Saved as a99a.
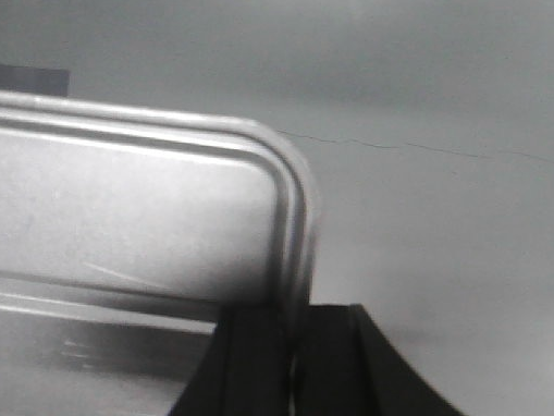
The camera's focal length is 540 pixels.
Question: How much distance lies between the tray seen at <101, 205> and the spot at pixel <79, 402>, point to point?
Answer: roughly 5.5 cm

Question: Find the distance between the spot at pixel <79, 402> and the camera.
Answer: roughly 14.4 cm

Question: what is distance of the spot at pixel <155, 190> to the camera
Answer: roughly 12.6 cm

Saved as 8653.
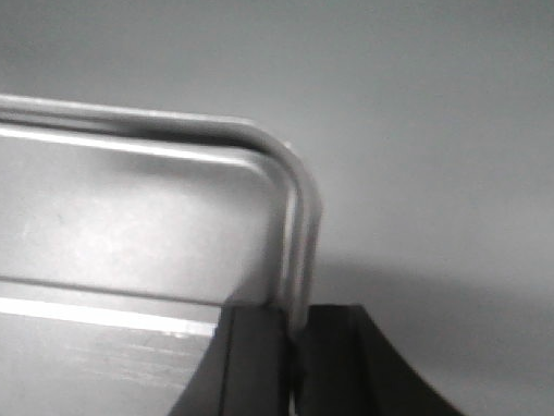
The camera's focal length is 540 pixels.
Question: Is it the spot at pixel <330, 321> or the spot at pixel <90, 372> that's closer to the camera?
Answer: the spot at pixel <330, 321>

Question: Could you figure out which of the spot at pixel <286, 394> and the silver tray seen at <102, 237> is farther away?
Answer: the silver tray seen at <102, 237>

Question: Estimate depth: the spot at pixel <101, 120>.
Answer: roughly 11.9 cm

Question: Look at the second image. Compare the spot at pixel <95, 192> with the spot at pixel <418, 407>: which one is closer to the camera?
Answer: the spot at pixel <418, 407>

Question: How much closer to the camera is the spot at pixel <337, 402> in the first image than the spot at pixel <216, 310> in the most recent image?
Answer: 3.9 cm

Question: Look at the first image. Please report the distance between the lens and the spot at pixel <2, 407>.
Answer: roughly 14.8 cm

